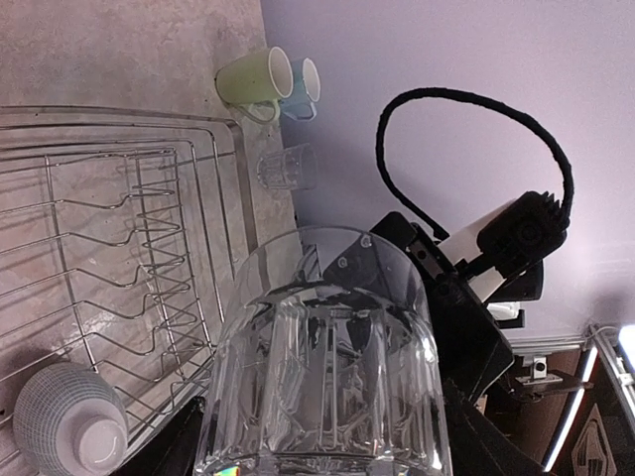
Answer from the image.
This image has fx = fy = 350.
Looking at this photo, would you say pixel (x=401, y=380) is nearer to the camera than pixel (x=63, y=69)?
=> Yes
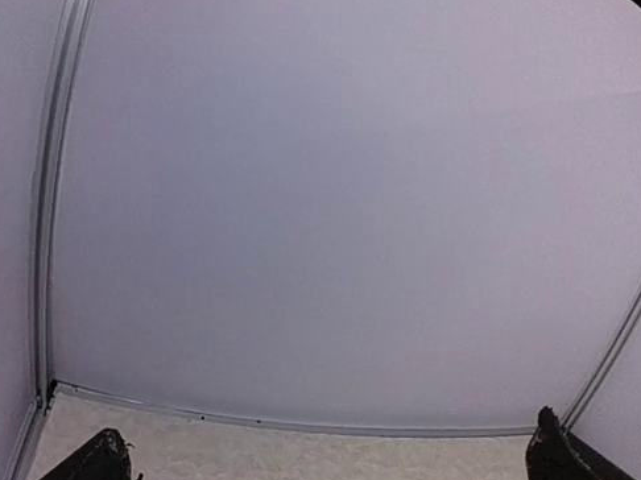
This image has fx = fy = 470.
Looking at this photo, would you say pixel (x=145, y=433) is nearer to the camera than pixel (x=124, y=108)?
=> No
